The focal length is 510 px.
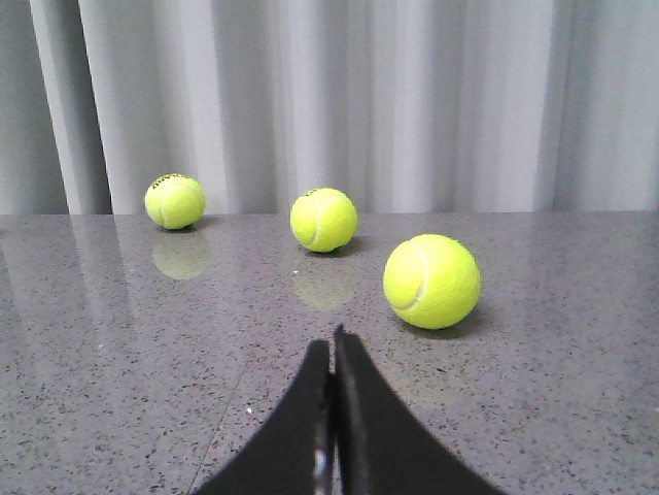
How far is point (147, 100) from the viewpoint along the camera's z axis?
667mm

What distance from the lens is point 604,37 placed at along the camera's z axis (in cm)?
59.9

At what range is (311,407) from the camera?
0.08 metres

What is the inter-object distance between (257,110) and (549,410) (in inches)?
20.02

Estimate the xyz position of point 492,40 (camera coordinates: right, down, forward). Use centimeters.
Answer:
(19.9, -23.2, 61.1)

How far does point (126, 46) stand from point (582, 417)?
2.057 ft

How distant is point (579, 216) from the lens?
0.62 metres

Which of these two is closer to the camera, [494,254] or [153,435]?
[153,435]

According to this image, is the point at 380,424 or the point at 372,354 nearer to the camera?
the point at 380,424

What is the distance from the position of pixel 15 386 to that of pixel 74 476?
10.4 centimetres

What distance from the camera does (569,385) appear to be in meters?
0.29

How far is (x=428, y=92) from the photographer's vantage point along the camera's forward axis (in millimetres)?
617

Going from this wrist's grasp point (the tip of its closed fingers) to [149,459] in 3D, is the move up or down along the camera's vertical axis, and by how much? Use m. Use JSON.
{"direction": "down", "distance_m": 0.076}

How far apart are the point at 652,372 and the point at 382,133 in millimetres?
431

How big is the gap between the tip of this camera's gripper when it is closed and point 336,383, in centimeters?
2.4

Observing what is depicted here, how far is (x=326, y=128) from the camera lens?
2.113ft

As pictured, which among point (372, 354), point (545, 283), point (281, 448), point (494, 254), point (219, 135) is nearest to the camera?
point (281, 448)

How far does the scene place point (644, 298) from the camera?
39.7 centimetres

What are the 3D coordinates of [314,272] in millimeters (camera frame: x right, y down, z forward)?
(-11, 35, 470)

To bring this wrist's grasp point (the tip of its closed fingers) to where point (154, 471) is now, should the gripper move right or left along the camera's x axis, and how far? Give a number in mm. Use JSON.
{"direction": "left", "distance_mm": 83}

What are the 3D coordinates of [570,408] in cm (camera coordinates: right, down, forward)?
(13.1, 9.3, 27.4)

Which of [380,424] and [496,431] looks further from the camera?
[496,431]

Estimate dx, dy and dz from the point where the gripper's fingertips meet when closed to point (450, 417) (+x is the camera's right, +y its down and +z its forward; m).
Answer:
(0.063, 0.064, 0.153)

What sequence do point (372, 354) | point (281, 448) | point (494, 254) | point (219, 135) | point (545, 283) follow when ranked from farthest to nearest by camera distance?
point (219, 135) → point (494, 254) → point (545, 283) → point (372, 354) → point (281, 448)

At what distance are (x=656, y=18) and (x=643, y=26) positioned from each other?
0.049ft

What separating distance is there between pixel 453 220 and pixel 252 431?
427 millimetres

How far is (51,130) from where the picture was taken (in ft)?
2.29
